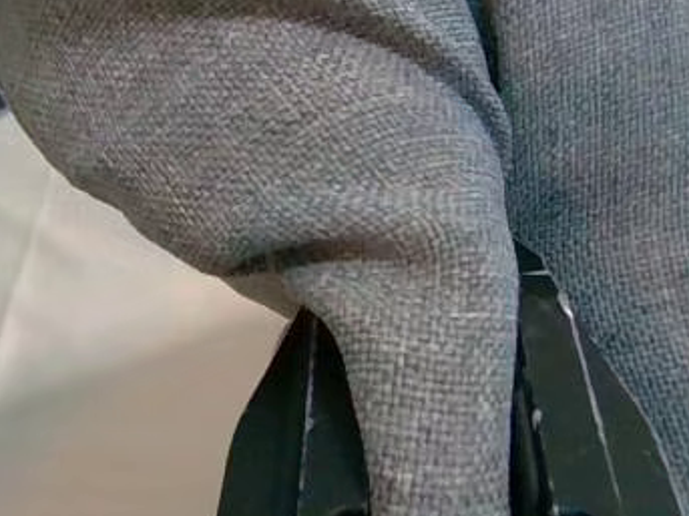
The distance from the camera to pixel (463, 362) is 2.7 in.
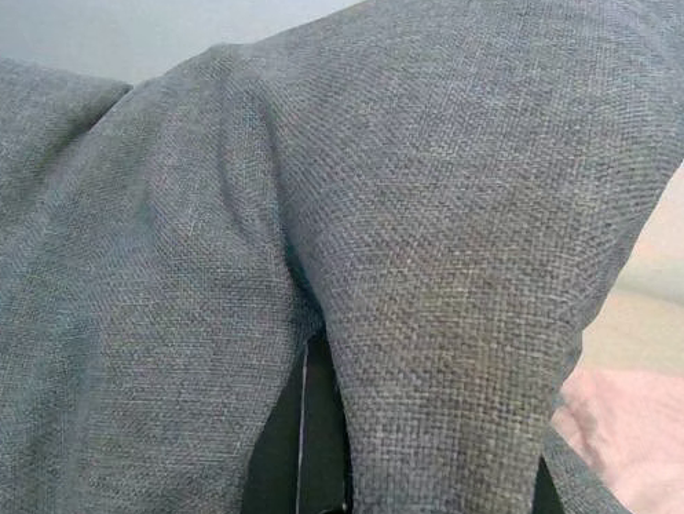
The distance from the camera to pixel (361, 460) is 2.7 in.
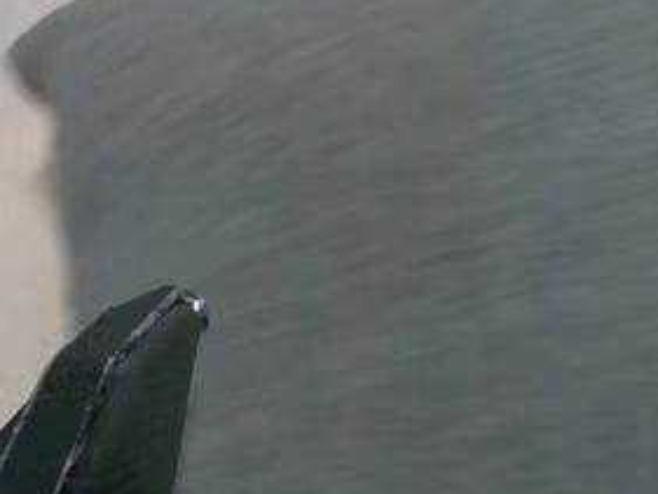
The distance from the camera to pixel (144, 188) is 6.8 in.
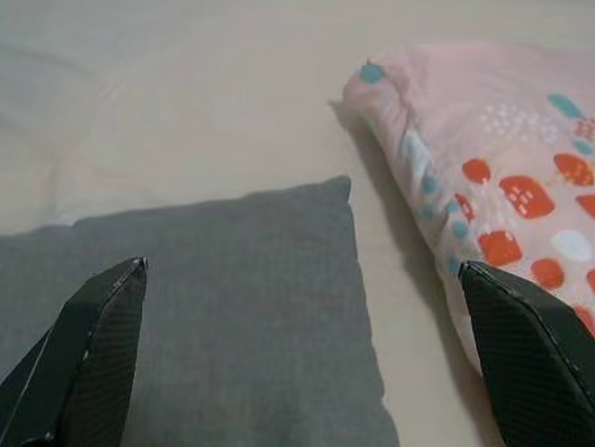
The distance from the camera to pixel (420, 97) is 20.0 in.
